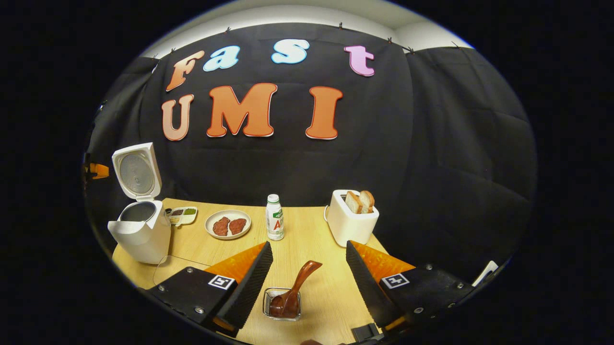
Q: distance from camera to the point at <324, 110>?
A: Close to 673 mm.
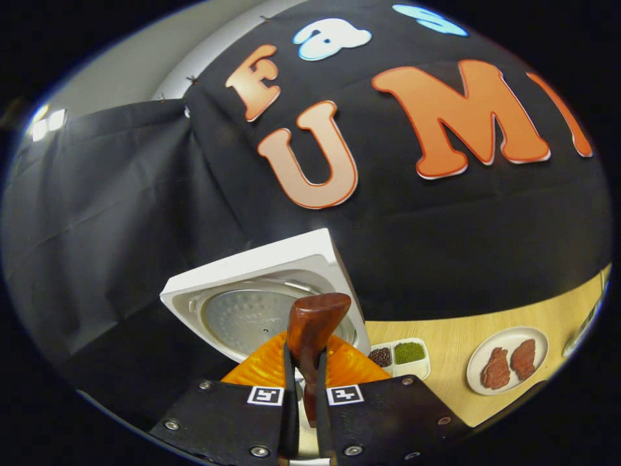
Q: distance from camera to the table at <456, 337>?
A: Close to 337 mm.
